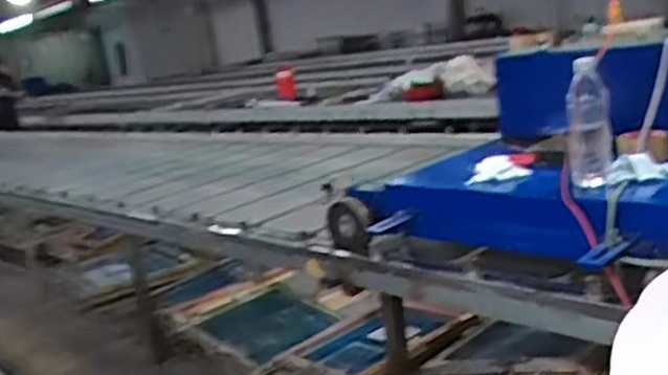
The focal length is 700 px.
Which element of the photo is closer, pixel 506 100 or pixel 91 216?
pixel 506 100

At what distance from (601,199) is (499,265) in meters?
0.184

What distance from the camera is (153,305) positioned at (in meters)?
2.354

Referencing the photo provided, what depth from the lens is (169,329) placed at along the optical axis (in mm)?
2254

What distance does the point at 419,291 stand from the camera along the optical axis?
1.145m

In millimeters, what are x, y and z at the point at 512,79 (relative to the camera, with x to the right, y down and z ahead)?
(357, -217, 1403)

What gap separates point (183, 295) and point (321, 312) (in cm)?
51.9

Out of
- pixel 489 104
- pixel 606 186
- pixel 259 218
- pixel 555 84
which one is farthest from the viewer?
pixel 489 104

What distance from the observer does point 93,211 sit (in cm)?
217.0

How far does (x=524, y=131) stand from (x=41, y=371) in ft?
6.826

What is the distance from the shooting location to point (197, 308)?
2188mm

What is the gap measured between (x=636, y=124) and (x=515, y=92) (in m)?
0.310

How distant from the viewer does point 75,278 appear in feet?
9.095

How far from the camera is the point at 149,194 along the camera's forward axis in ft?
6.943

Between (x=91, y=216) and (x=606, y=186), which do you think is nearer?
(x=606, y=186)

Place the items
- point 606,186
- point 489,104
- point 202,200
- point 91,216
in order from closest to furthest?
point 606,186
point 202,200
point 91,216
point 489,104

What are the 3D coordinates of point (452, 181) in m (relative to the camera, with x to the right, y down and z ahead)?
(0.209, -0.010, 1.233)

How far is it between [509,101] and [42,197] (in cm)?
167.8

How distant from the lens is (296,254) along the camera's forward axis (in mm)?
1399

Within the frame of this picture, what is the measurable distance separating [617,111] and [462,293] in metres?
0.386

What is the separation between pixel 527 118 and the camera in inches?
54.20

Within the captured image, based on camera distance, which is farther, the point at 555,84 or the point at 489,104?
the point at 489,104

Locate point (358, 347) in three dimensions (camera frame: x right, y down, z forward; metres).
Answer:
(0.062, 0.405, 1.781)
